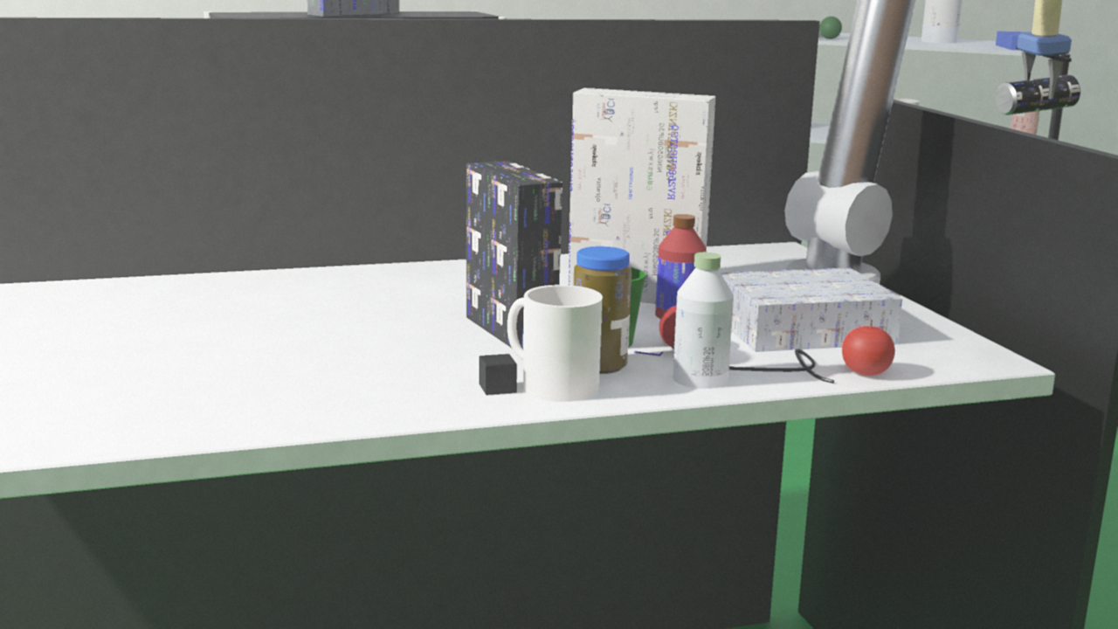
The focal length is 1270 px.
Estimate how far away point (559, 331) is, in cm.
140.0
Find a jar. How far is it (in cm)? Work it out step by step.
Pixel: (615, 293)
Edges: (602, 246), (602, 373)
Span in pixels = 373 - 246 = 127 px
Real span ≈ 15.0 cm
Distance = focal length * real span / span in pixels = 1270 * 15.0 / 127 = 150.0 cm
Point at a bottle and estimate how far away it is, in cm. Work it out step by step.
Pixel: (676, 260)
Edges: (655, 301), (695, 223)
Span in pixels = sqrt((695 - 655)^2 + (301 - 223)^2) = 88 px
Real span ≈ 11.9 cm
Distance = focal length * real span / span in pixels = 1270 * 11.9 / 88 = 171.7 cm
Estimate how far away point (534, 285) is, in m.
1.573
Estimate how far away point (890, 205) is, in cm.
183.7
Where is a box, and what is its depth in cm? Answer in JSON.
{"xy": [808, 307], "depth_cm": 160.8}
